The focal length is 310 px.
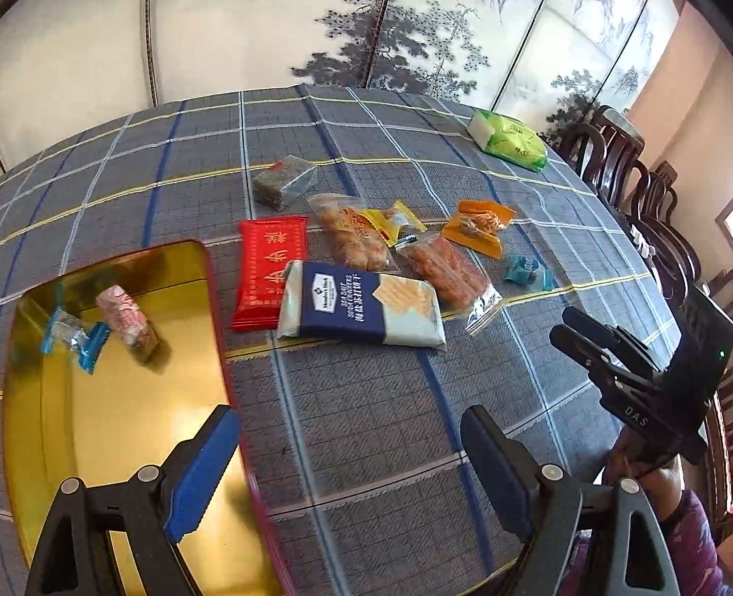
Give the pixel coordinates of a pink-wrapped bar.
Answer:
(129, 319)

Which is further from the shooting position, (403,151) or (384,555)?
(403,151)

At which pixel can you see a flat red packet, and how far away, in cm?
(269,274), 22.4 cm

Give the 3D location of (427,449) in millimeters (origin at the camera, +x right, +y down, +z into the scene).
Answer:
(43, 102, 191)

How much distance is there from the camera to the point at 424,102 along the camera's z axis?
55.2 cm

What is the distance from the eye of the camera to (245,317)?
20.6 cm

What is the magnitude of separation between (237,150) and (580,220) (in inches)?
21.43

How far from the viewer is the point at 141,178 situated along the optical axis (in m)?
0.274

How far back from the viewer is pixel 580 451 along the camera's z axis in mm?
212

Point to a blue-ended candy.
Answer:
(73, 337)

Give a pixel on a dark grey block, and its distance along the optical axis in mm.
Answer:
[284, 182], 267 mm

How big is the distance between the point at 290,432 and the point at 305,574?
0.096 m

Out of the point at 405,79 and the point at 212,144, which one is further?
the point at 405,79

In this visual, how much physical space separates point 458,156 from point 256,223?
33.2cm

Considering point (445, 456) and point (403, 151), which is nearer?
point (445, 456)

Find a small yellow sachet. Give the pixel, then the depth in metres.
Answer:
[393,221], 0.267 metres

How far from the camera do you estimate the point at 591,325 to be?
225 millimetres

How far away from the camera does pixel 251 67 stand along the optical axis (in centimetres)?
51.2

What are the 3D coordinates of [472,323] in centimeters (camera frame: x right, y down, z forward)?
(9.1, 2.1, 25.5)

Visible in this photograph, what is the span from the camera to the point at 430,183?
360 millimetres

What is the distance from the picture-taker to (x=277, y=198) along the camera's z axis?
0.882 feet

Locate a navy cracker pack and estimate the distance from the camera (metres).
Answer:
[360, 309], 0.214 metres

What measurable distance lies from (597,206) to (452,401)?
60.9 cm
